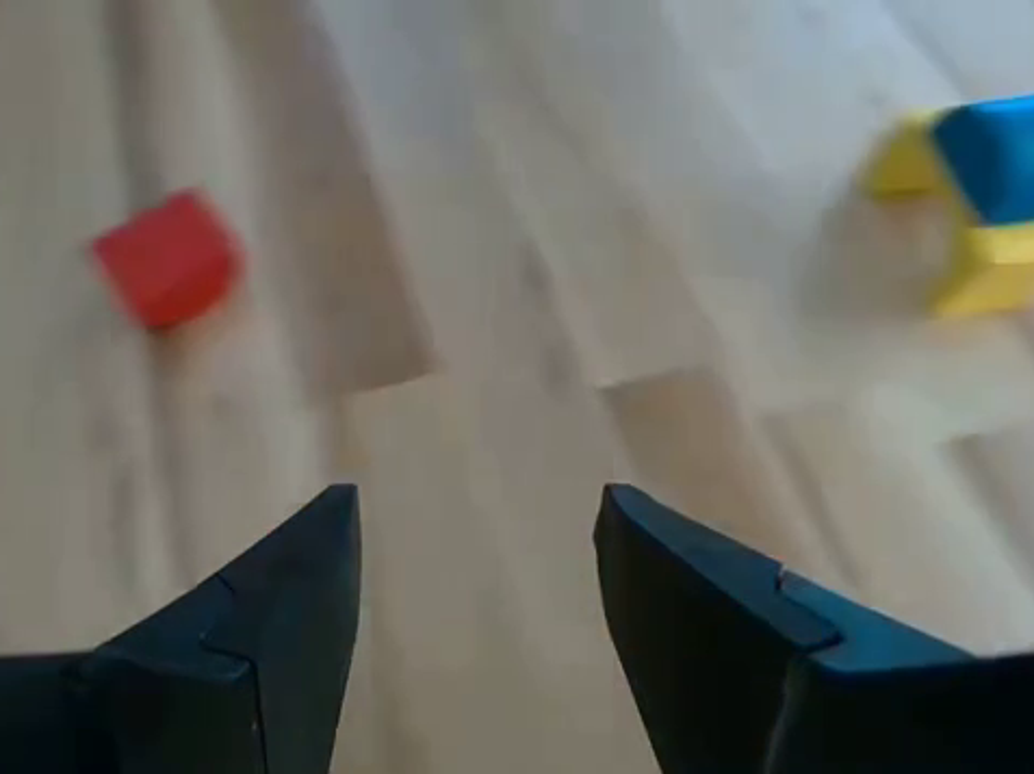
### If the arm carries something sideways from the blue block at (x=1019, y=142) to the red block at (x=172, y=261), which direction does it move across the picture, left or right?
Left.

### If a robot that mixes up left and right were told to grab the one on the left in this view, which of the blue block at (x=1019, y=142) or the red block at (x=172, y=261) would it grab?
The blue block.

